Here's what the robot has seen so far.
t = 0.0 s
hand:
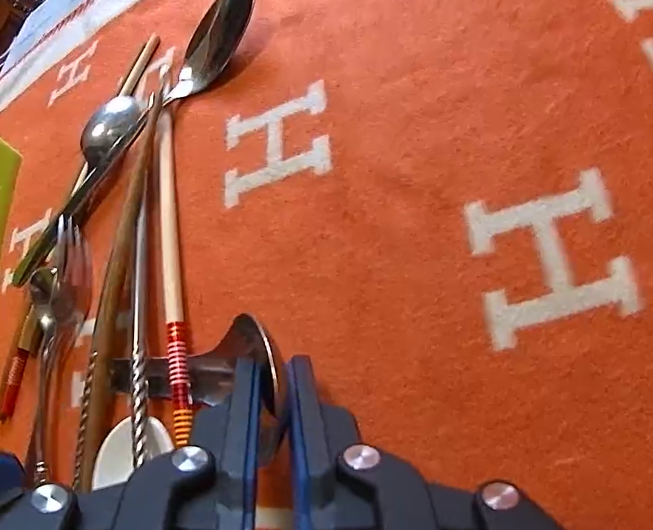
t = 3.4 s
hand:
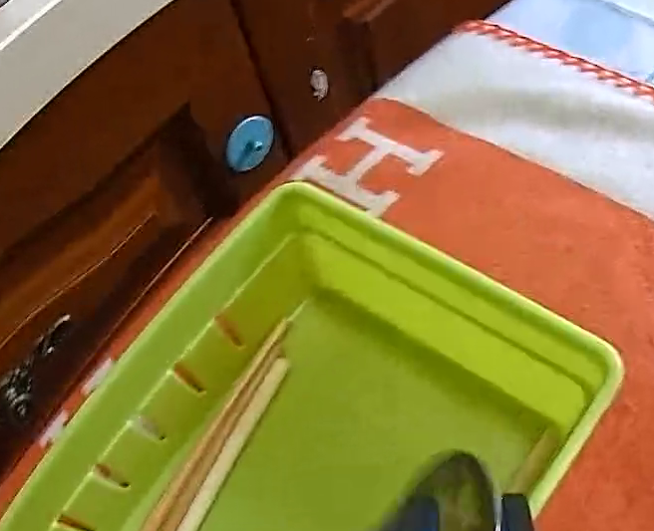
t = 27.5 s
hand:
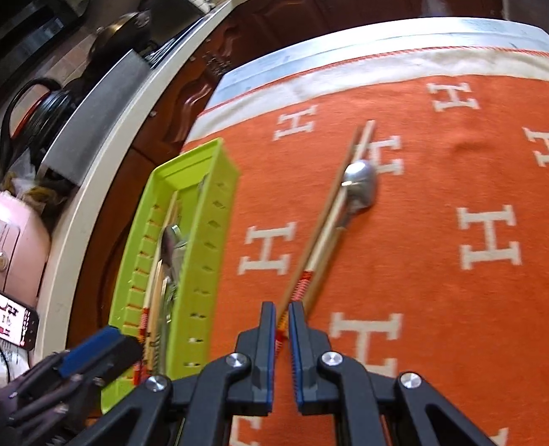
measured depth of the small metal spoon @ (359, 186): 18 cm
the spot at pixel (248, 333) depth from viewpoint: 9 cm
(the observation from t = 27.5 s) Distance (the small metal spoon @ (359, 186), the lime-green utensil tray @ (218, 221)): 13 cm
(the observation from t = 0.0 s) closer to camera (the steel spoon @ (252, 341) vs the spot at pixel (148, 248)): the steel spoon @ (252, 341)
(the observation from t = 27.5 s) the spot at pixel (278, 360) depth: 16 cm
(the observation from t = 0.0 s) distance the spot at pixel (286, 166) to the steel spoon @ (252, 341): 7 cm
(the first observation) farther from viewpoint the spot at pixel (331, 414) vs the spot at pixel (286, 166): the spot at pixel (286, 166)
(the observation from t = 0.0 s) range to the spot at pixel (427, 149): 15 cm
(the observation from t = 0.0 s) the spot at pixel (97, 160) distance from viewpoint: 21 cm
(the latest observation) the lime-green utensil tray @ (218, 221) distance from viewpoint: 23 cm
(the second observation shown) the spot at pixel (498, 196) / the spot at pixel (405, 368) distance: 8 cm
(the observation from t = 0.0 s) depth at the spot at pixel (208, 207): 18 cm
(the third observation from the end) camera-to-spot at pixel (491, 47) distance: 15 cm
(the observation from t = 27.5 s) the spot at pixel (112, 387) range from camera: 18 cm
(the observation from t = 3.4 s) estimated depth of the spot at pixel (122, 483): 18 cm
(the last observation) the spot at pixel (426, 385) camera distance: 6 cm
